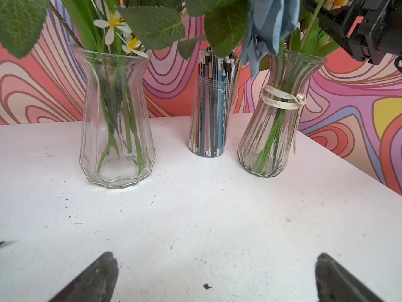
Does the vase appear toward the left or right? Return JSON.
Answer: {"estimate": "right"}
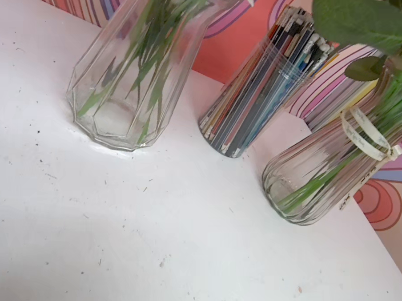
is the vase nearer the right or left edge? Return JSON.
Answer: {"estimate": "left"}
